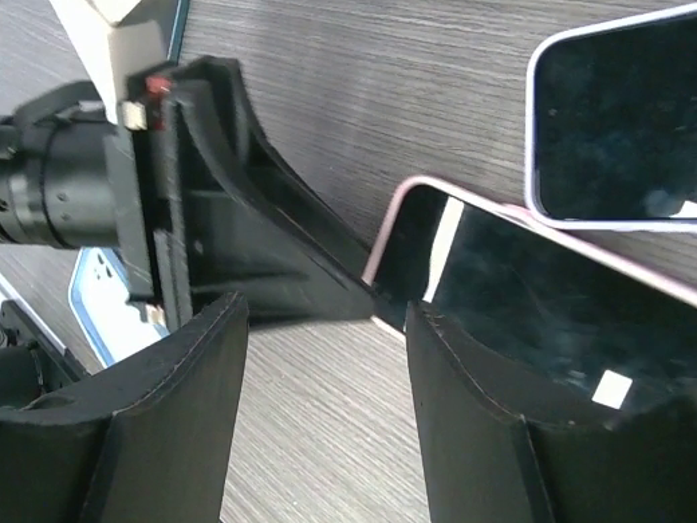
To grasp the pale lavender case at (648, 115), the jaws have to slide right.
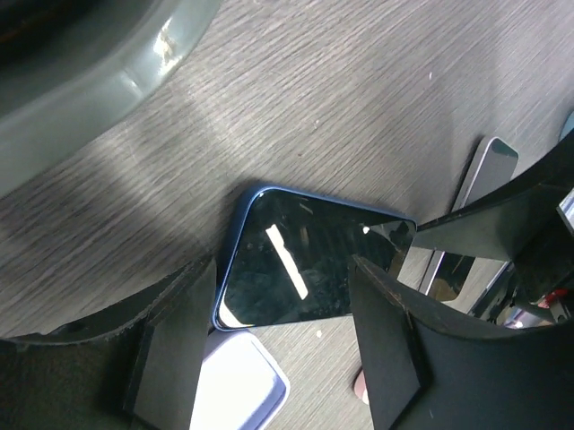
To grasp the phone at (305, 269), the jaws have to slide right.
